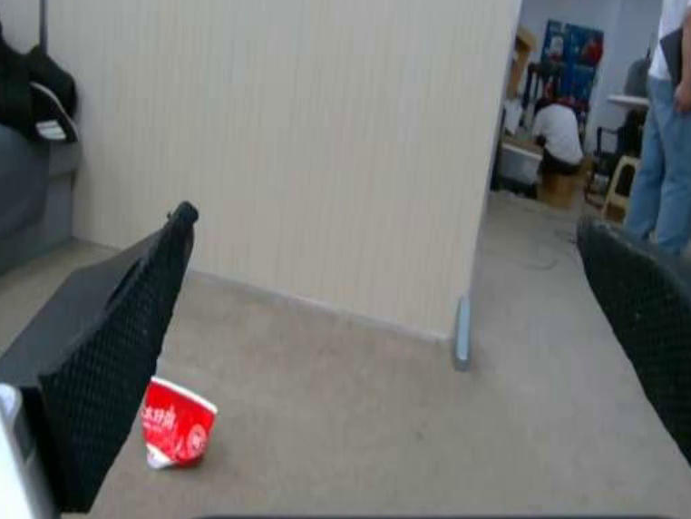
> Give the depth of point (324, 377) relative to the camera. I need it in millimeters.
1015
> Give the depth of point (326, 109) relative to the camera. I need it in millimeters.
1200
> Give the depth of point (380, 90) relative to the camera. I need it in millimeters.
1174
> Give the depth of point (48, 274) relative to the camera. I need it in millimeters.
1178
